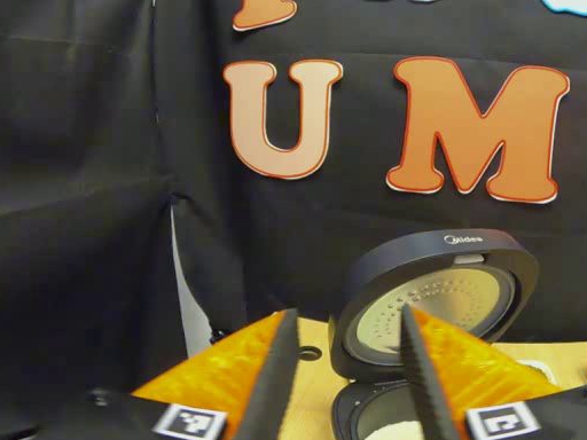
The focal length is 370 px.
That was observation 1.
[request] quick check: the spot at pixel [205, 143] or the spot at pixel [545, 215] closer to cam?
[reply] The spot at pixel [545, 215]
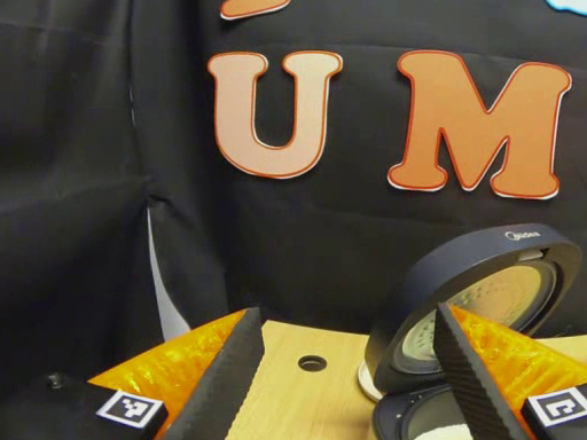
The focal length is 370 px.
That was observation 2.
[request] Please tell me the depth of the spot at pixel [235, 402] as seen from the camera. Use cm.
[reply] ~11.8 centimeters
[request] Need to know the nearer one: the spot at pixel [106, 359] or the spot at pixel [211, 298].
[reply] The spot at pixel [106, 359]
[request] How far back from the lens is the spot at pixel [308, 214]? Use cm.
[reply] ~84.7 centimeters
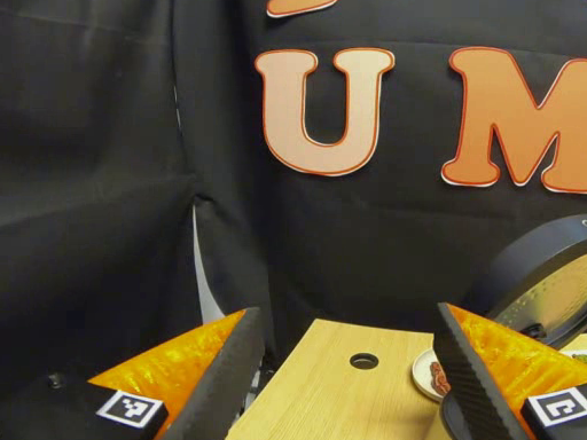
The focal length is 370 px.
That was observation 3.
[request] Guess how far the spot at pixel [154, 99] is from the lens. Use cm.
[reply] ~82.8 centimeters
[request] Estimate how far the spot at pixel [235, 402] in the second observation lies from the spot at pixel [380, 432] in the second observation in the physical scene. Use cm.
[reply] ~33.3 centimeters
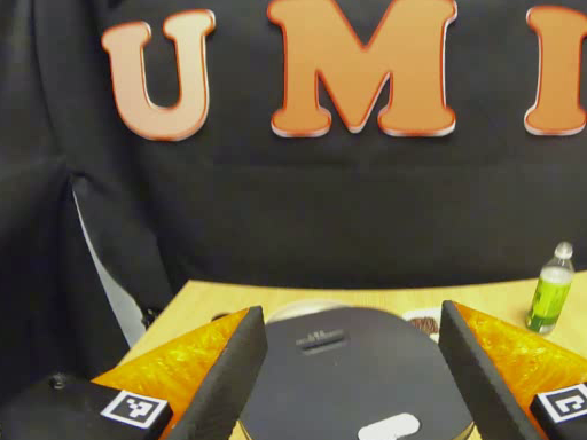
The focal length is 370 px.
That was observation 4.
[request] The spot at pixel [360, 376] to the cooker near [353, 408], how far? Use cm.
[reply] ~4.9 centimeters
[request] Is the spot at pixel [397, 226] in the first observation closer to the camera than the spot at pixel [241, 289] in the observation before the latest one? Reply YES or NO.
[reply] YES
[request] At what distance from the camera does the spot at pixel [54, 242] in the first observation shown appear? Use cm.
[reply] ~71.5 centimeters
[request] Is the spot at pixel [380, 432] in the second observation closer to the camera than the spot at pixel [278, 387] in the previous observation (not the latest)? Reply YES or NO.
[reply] YES
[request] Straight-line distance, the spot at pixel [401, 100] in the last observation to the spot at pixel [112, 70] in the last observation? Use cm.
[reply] ~70.3 centimeters
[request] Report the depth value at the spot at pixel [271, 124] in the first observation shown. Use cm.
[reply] ~87.4 centimeters
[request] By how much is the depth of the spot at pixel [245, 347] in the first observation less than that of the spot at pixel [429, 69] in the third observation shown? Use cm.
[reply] 52.6 centimeters
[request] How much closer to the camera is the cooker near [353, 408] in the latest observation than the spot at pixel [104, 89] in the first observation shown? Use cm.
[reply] 51.2 centimeters
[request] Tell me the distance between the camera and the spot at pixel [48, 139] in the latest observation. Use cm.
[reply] ~84.0 centimeters
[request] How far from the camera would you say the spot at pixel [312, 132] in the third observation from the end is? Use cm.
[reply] ~77.1 centimeters
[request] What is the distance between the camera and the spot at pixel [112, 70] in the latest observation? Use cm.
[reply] ~77.2 centimeters
